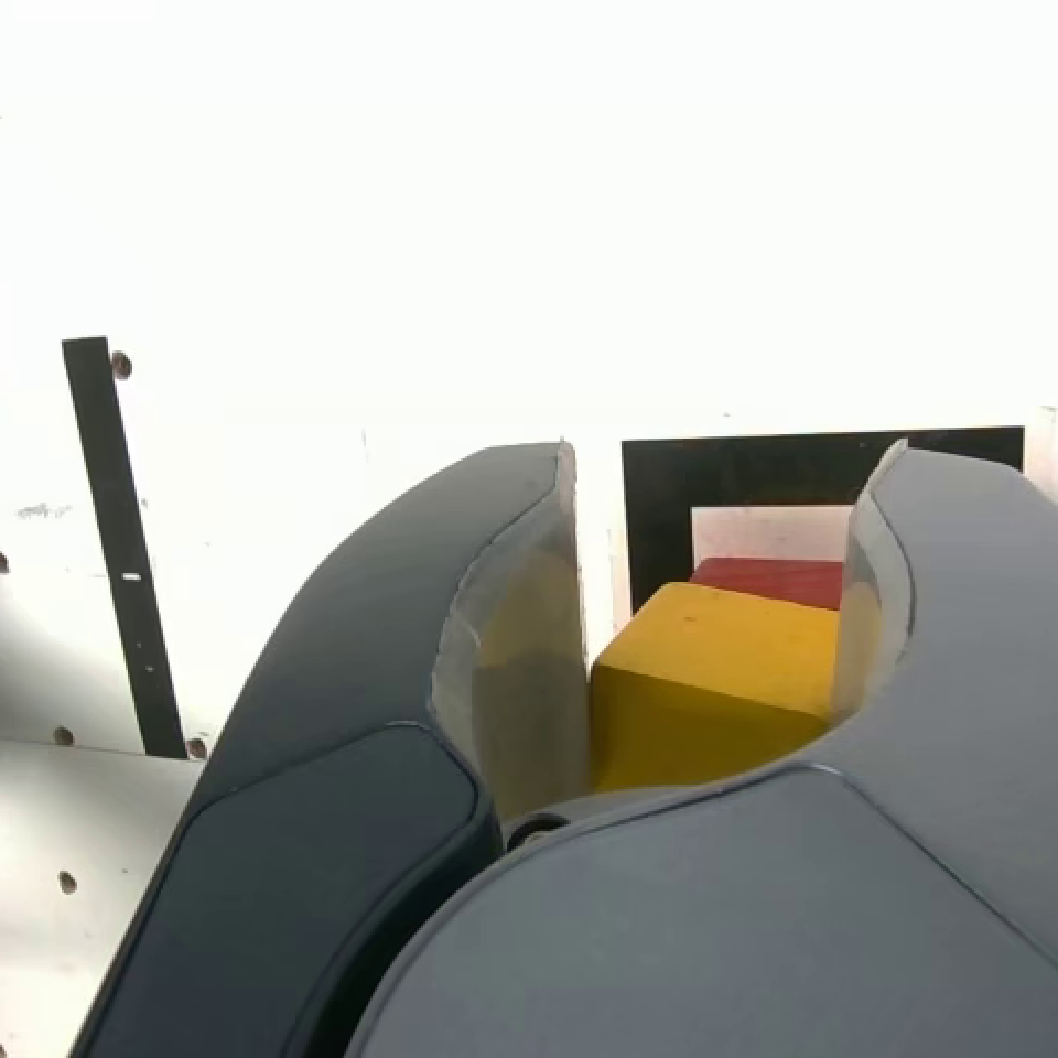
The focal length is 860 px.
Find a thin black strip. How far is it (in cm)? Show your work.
Position in the image: (84, 353)
Edges: (83, 339), (166, 756)
Apparent size = √((166 − 83)² + (756 − 339)²) = 425 px
True size ≈ 14.9 cm
Distance from the camera = focal length × true size / apparent size = 860 × 14.9 / 425 = 30.2 cm
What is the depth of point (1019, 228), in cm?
19.1
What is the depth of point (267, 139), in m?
0.244
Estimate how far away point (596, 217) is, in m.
0.220
